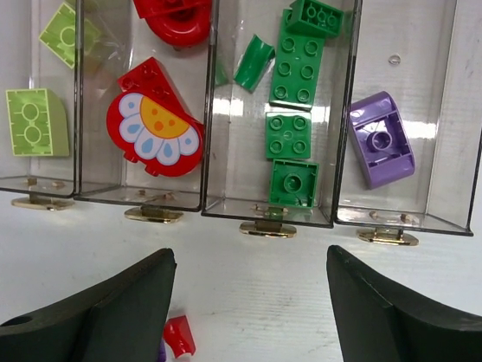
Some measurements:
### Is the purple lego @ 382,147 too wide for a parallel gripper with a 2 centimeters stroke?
yep

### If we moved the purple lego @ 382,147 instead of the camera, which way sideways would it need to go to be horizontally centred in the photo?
left

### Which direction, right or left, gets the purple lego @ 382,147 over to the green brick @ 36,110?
left

